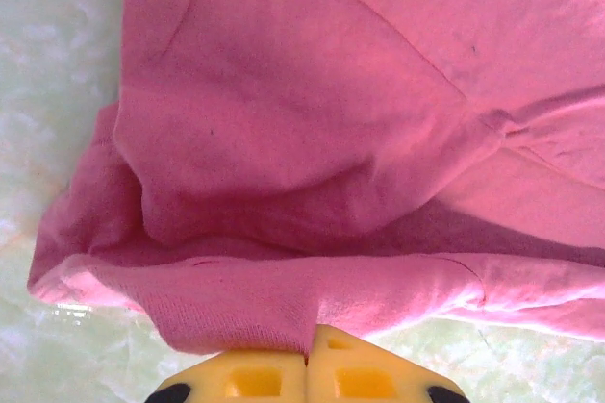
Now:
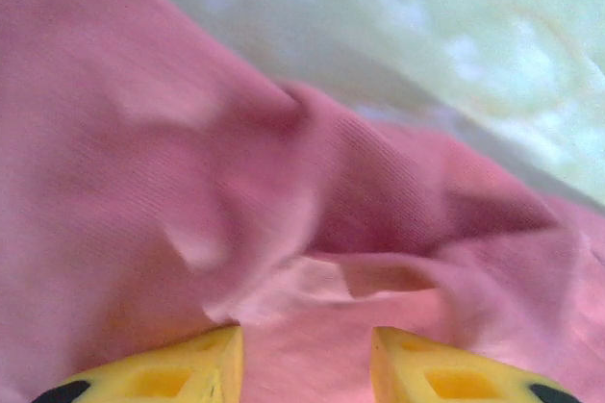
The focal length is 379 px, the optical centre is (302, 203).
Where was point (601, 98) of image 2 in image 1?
out of view
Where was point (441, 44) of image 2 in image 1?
out of view
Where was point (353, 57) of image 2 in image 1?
out of view
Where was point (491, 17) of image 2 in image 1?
out of view
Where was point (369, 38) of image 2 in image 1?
out of view
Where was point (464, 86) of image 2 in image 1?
out of view
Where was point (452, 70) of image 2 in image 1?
out of view
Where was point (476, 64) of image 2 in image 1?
out of view
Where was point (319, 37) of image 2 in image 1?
out of view
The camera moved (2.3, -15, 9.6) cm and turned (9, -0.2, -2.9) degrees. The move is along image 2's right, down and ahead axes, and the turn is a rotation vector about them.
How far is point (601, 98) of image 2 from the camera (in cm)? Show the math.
In image 1: out of view, so can't triangulate
Depth ≈ 12.7 cm
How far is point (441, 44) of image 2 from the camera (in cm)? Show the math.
In image 1: out of view, so can't triangulate
Depth ≈ 11.1 cm
